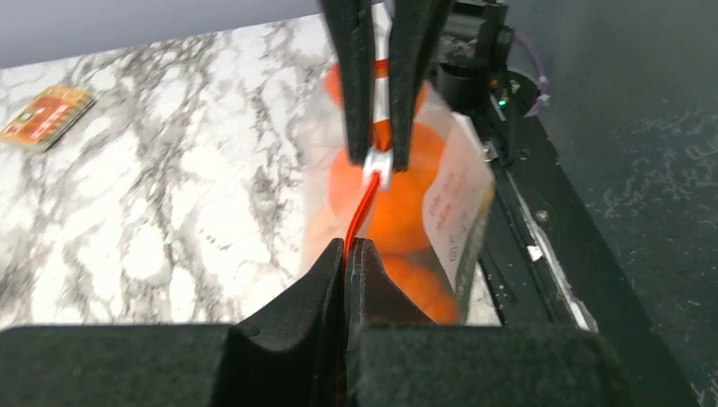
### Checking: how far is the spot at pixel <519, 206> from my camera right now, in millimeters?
Estimated at 455 millimeters.

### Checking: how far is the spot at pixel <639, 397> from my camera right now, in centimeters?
It's 34.4 centimeters away.

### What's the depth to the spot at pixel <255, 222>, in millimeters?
Close to 476 millimeters.

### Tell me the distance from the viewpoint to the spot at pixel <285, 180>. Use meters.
About 0.505 meters.

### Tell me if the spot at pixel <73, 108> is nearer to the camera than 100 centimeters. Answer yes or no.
Yes.

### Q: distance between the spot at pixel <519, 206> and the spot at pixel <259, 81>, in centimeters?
Looks like 38.3 centimeters.

